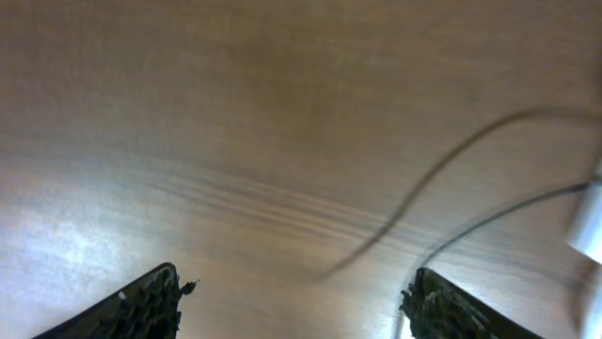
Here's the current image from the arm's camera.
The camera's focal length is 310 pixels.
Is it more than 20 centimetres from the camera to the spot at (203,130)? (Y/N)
Y.

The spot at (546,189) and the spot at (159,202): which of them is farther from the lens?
The spot at (159,202).

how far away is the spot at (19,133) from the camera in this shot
Approximately 33.3 centimetres.

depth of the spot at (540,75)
Approximately 25.1 centimetres.

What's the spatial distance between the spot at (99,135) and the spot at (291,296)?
Approximately 26.4 centimetres.

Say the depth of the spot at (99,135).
Approximately 31.9 centimetres.

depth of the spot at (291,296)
Approximately 32.3 centimetres.

